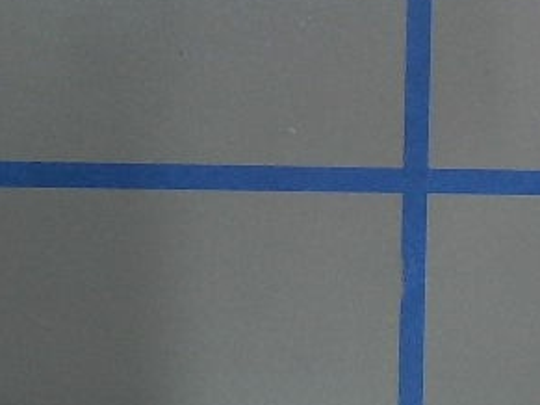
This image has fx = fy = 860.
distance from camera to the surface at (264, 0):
33.9 cm
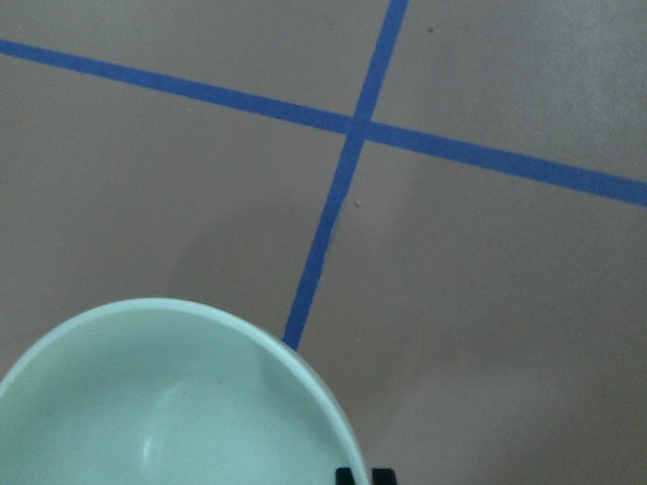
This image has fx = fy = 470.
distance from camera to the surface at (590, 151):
21.1 cm
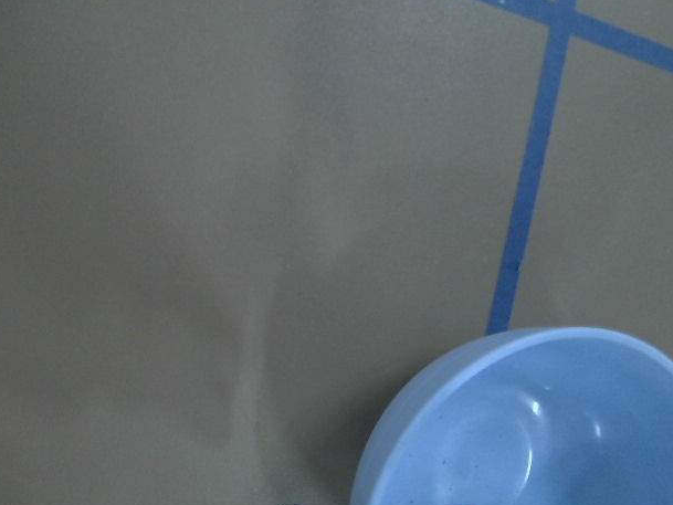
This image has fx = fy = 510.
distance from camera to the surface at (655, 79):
22.5 cm
